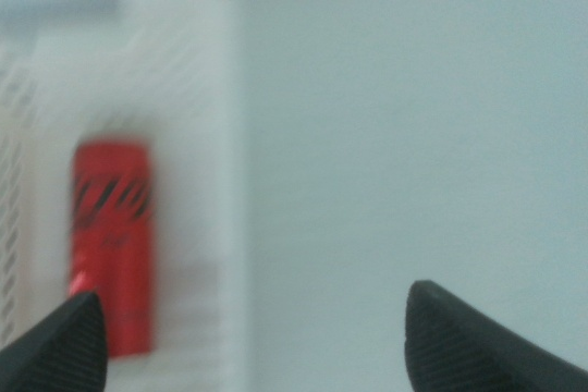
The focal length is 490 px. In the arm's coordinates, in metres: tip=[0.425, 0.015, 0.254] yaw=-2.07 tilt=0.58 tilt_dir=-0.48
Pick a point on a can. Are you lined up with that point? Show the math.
Can: pixel (114, 256)
Where the gripper would land: (254, 310)
Gap right in the image ≈ -0.080 m
Gap up in the image ≈ 0.034 m
Image right, in the arm's axes = (cos(yaw), sin(yaw)) = (cos(-2.07), sin(-2.07)) = (-0.479, -0.878)
Image up, in the arm's axes = (-sin(yaw), cos(yaw)) = (0.878, -0.479)
Move = gap right × image right + gap up × image up = -0.080 × (-0.479, -0.878) + 0.034 × (0.878, -0.479) = (0.068, 0.054) m
Target = tip + move = (0.425, 0.015) + (0.068, 0.054) = (0.493, 0.069) m
Length of the move = √(0.068² + 0.054²) = 0.087 m
Lined up (within 0.02 m)? 0.087 ≥ 0.02, so no
